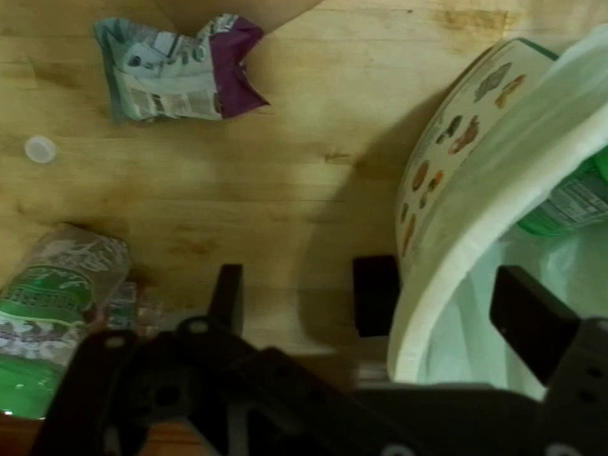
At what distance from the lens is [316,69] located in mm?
407

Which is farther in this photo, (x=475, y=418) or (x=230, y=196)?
(x=230, y=196)

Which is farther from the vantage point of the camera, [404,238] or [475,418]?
[404,238]

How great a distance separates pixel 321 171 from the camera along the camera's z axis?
1.519 ft

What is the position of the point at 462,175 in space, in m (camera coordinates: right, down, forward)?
(0.091, -0.030, 0.274)

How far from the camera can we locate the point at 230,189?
474mm

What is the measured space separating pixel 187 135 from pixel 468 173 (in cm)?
27.5

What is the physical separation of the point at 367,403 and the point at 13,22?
0.45m

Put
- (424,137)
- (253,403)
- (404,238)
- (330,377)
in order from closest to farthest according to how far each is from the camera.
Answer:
(253,403)
(404,238)
(424,137)
(330,377)

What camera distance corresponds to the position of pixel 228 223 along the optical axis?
498 millimetres

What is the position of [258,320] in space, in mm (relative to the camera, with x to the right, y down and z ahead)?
(-58, 116, 578)

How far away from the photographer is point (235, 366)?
92mm

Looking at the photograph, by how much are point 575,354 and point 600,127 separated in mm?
157

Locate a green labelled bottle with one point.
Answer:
(579, 196)

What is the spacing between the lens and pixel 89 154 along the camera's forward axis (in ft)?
1.49

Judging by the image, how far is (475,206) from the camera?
24.7cm

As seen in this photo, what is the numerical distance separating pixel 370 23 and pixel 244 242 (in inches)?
10.03

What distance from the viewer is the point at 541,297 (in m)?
0.14
